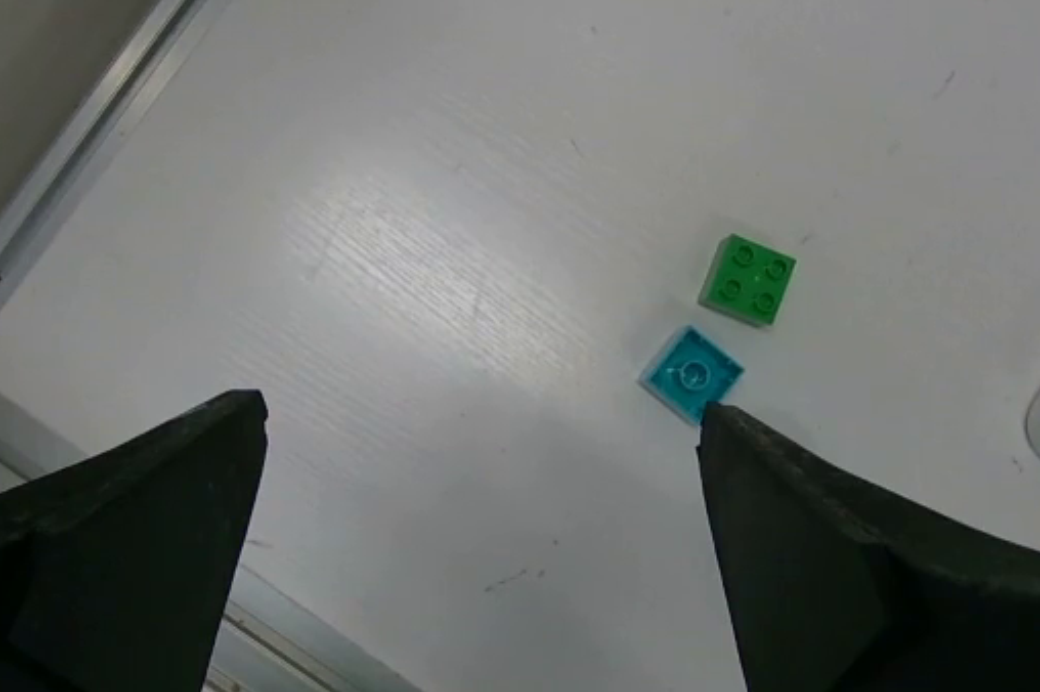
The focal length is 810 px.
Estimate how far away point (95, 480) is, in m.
0.099
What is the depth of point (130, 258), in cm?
36.8
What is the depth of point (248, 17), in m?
0.377
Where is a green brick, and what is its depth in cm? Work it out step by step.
Location: (748, 277)
Edges: (711, 267), (783, 295)
Size in the image = √((783 - 711)² + (295 - 267)²) = 77 px
Actual size ≈ 3.4 cm
Distance from the camera = focal length · actual size / size in the image = 810 · 3.4 / 77 = 35.8 cm
